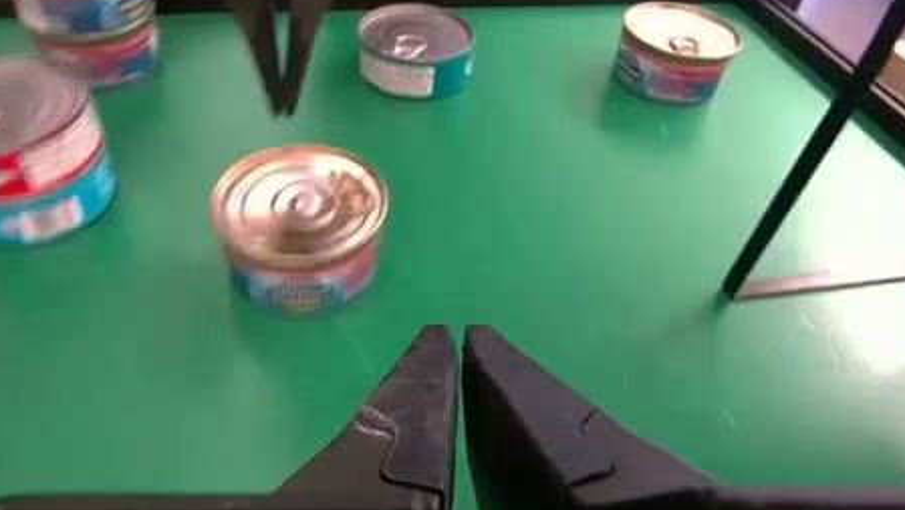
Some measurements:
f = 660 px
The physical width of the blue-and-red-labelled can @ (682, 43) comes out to 2.9 inches.
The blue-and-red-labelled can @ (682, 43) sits 18.5 inches from the camera.
